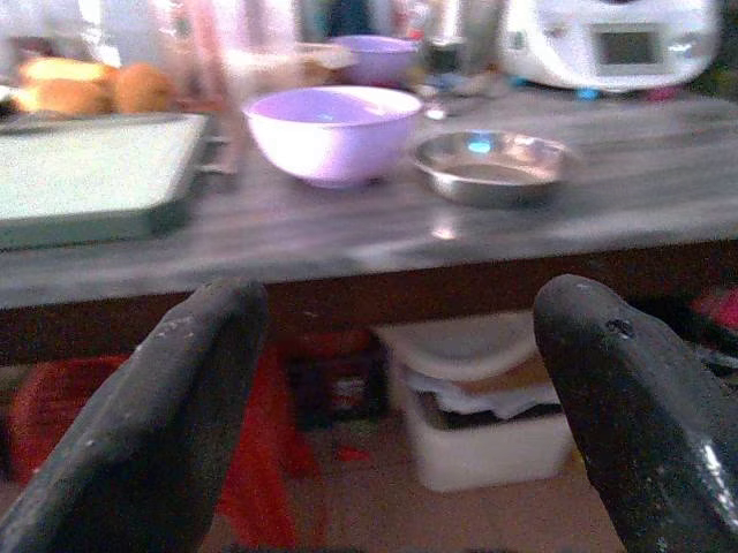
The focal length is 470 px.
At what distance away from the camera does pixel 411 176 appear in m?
0.396

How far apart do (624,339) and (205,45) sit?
0.628 m

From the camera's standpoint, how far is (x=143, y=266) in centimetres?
28.4

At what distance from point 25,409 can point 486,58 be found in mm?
892

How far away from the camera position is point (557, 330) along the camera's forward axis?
90 mm

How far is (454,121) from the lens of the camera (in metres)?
0.564

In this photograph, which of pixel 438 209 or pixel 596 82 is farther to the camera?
pixel 596 82

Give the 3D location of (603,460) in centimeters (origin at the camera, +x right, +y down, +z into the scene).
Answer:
(3.7, 3.0, 7.4)

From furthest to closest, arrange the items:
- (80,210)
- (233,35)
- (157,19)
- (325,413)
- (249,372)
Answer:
(325,413), (157,19), (233,35), (80,210), (249,372)

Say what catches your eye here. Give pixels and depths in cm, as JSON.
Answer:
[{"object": "large bowl", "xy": [332, 129], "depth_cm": 31.1}]

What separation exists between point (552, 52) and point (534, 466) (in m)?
0.722

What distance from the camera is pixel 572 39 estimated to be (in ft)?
2.155

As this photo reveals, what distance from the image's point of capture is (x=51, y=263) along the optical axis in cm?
28.6

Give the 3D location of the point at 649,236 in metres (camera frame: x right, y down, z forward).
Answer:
(0.192, -0.027, 0.322)

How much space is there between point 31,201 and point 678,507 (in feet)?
1.302

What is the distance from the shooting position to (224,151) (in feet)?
1.446

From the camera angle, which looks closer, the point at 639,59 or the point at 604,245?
the point at 604,245

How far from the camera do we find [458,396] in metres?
0.782
